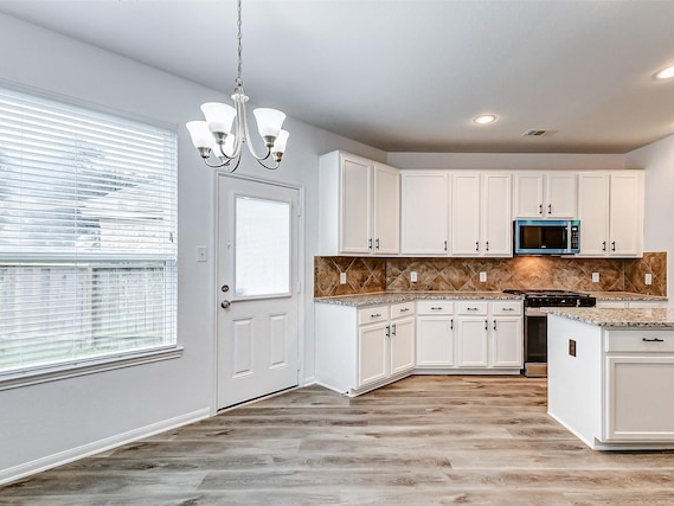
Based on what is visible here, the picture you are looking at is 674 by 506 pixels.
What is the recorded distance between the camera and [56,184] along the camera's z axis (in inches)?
85.8

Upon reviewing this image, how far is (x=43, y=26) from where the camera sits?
6.93 ft

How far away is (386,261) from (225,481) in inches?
119

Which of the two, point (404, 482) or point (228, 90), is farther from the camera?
point (228, 90)

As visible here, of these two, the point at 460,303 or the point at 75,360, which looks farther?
the point at 460,303

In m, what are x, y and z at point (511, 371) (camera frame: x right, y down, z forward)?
(1.87, 1.27, 3.96)

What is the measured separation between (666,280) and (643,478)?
8.69ft

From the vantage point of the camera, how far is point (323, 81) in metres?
2.73

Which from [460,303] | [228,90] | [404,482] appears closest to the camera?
[404,482]

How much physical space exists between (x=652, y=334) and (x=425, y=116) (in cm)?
238

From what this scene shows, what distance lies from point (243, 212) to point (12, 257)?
1.52 meters

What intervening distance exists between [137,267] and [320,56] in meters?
1.86

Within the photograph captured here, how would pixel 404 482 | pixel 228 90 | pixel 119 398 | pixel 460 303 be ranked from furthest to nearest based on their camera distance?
pixel 460 303, pixel 228 90, pixel 119 398, pixel 404 482

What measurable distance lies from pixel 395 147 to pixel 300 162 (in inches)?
55.0

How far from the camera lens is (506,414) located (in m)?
2.91

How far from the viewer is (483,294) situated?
421 centimetres

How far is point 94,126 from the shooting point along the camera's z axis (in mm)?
2319

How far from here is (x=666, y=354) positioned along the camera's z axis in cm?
229

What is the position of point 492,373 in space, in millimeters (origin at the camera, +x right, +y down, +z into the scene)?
(1677, 1303, 3974)

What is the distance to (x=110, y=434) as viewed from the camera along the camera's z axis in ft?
7.79

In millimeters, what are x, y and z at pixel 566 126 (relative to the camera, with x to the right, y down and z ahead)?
(2238, -1234, 3577)

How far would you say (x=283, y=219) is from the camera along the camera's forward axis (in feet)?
11.3
